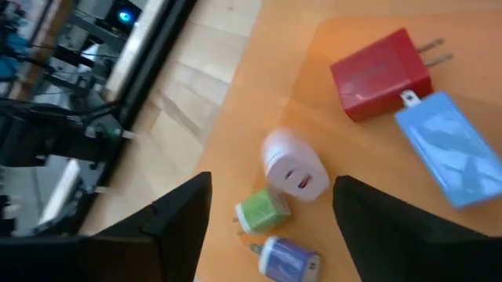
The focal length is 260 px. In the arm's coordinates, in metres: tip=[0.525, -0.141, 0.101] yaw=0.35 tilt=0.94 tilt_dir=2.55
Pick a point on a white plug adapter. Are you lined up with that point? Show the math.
White plug adapter: pixel (295, 171)
Where the gripper would land if it went straight down: (355, 203)
Error right in the picture ≈ -0.023 m
Error up in the picture ≈ 0.020 m
Picture right, in the arm's axes = (cos(yaw), sin(yaw)) = (cos(0.35), sin(0.35)) = (0.939, 0.343)
Picture up, in the arm's axes = (-sin(yaw), cos(yaw)) = (-0.343, 0.939)
Move = error right × picture right + error up × picture up = -0.023 × (0.939, 0.343) + 0.020 × (-0.343, 0.939) = (-0.028, 0.011) m
New position = tip + move = (0.525, -0.141) + (-0.028, 0.011) = (0.497, -0.130) m
Length of the move = √((-0.028)² + 0.011²) = 0.030 m
Lined up (within 0.02 m)? 0.030 ≥ 0.02, so no
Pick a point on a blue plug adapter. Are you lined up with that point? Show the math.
Blue plug adapter: pixel (460, 160)
Where the gripper would land if it went straight down: (355, 203)
Error right in the picture ≈ 0.066 m
Error up in the picture ≈ 0.013 m
Picture right, in the arm's axes = (cos(yaw), sin(yaw)) = (cos(0.35), sin(0.35)) = (0.939, 0.343)
Picture up, in the arm's axes = (-sin(yaw), cos(yaw)) = (-0.343, 0.939)
Move = error right × picture right + error up × picture up = 0.066 × (0.939, 0.343) + 0.013 × (-0.343, 0.939) = (0.058, 0.035) m
New position = tip + move = (0.525, -0.141) + (0.058, 0.035) = (0.583, -0.106) m
Length of the move = √(0.058² + 0.035²) = 0.068 m
Lined up (within 0.02 m)? 0.068 ≥ 0.02, so no
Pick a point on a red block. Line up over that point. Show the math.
Red block: pixel (382, 70)
Where the gripper would land if it went straight down: (355, 203)
Error right in the picture ≈ 0.039 m
Error up in the picture ≈ 0.084 m
Picture right, in the arm's axes = (cos(yaw), sin(yaw)) = (cos(0.35), sin(0.35)) = (0.939, 0.343)
Picture up, in the arm's axes = (-sin(yaw), cos(yaw)) = (-0.343, 0.939)
Move = error right × picture right + error up × picture up = 0.039 × (0.939, 0.343) + 0.084 × (-0.343, 0.939) = (0.008, 0.092) m
New position = tip + move = (0.525, -0.141) + (0.008, 0.092) = (0.533, -0.049) m
Length of the move = √(0.008² + 0.092²) = 0.092 m
Already lined up (within 0.02 m)? 0.092 ≥ 0.02, so no
